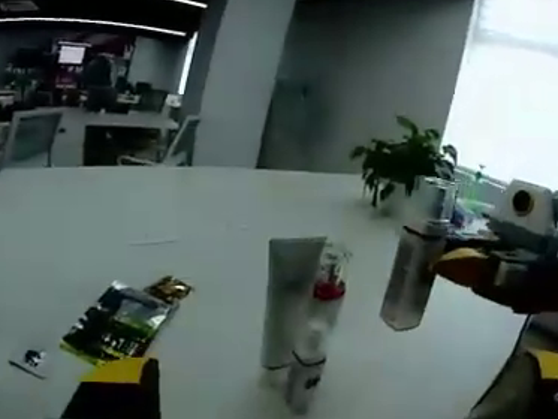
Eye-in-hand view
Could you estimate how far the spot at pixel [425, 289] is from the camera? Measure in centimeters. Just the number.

21.4

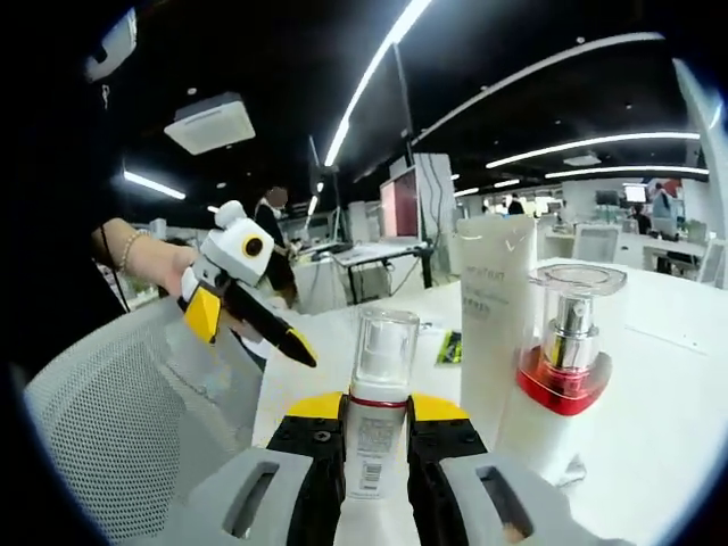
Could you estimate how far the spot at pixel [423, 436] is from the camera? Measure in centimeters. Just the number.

7.4

